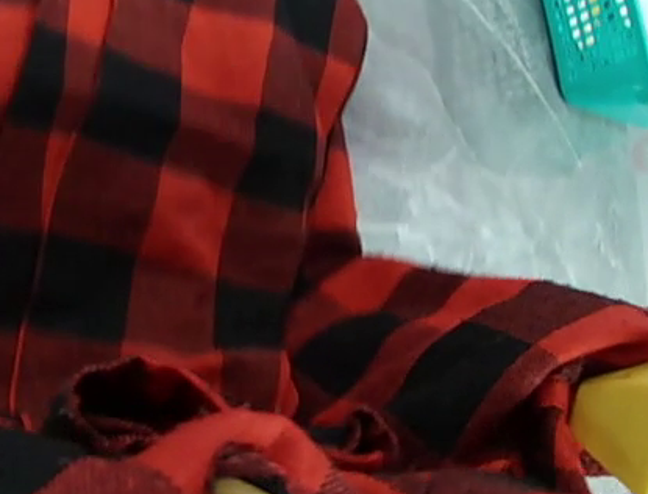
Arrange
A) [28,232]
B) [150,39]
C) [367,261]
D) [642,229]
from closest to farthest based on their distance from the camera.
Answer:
[28,232] → [150,39] → [367,261] → [642,229]

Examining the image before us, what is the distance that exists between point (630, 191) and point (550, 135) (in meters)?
0.17

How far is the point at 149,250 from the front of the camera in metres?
0.25

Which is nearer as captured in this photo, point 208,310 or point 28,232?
point 28,232

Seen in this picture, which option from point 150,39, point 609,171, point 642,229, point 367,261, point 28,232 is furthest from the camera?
point 642,229

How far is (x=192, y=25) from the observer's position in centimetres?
26.0

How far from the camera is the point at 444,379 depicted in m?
0.20

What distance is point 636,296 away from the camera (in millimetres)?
600

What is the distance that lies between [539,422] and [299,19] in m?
0.21

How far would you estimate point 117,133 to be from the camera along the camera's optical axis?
0.776 feet

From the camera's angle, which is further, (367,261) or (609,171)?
(609,171)

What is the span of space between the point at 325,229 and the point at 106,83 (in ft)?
0.42

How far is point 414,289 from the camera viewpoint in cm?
25.8

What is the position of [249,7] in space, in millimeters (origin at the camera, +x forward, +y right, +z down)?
(276, -31, -105)

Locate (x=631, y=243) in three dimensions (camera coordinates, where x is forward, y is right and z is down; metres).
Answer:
(0.597, 0.311, 0.004)

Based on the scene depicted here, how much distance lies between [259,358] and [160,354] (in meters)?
0.05

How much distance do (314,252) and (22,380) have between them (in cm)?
14.7

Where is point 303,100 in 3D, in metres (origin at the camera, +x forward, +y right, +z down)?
(0.297, -0.009, -0.066)

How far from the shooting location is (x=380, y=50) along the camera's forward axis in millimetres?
374

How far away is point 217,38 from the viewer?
0.27m

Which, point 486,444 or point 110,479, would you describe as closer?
point 110,479

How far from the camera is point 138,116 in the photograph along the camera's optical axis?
0.24 metres

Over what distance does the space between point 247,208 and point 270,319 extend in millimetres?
49
